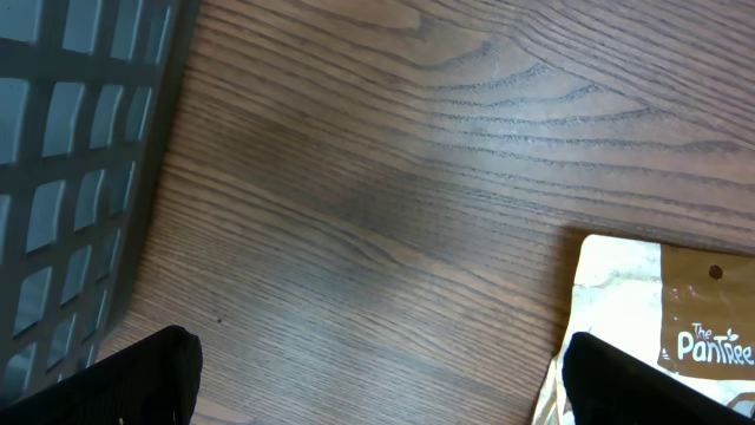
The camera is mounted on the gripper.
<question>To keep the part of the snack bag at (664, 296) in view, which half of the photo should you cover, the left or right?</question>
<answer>left</answer>
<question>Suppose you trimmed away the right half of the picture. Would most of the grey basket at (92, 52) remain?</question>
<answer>yes</answer>
